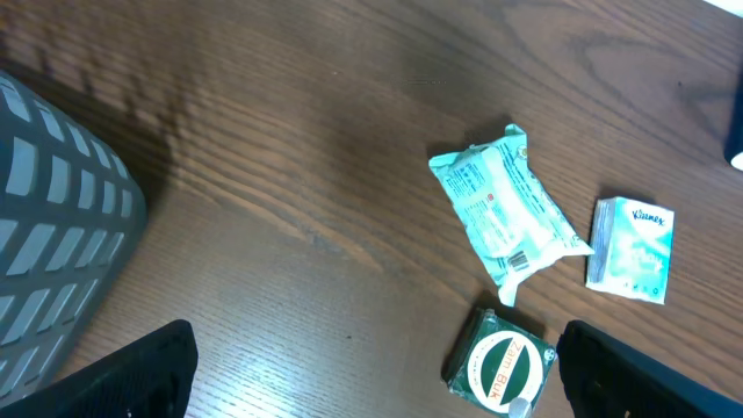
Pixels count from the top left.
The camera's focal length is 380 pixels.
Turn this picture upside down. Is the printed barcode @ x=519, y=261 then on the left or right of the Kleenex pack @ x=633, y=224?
Right.

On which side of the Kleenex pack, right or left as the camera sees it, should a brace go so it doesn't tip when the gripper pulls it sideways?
Left.

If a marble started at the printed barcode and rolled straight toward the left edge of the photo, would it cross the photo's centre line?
Yes.

